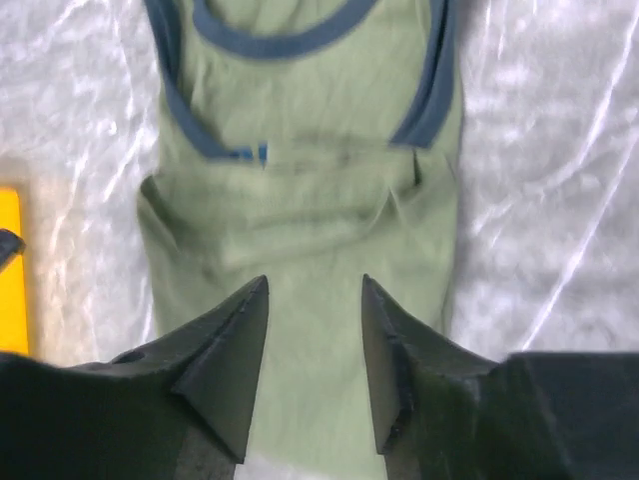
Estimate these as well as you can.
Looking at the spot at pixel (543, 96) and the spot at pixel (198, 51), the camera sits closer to the spot at pixel (543, 96).
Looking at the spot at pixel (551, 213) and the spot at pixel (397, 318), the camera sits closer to the spot at pixel (397, 318).
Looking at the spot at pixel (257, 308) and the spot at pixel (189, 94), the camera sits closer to the spot at pixel (257, 308).
